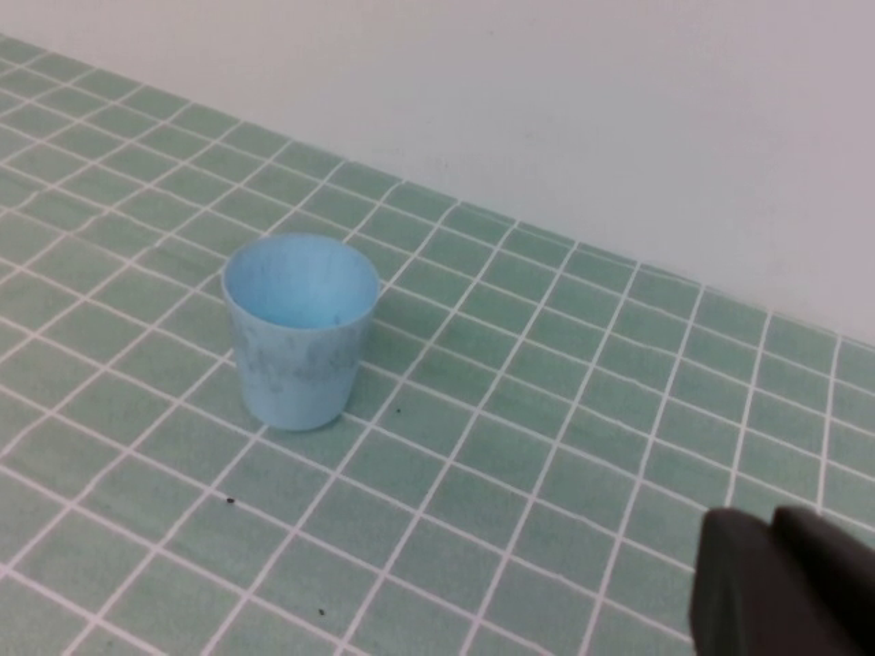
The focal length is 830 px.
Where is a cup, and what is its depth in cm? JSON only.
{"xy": [302, 293], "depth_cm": 44.5}
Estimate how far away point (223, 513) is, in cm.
40.4
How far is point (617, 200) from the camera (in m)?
0.593
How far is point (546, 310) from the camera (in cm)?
55.8
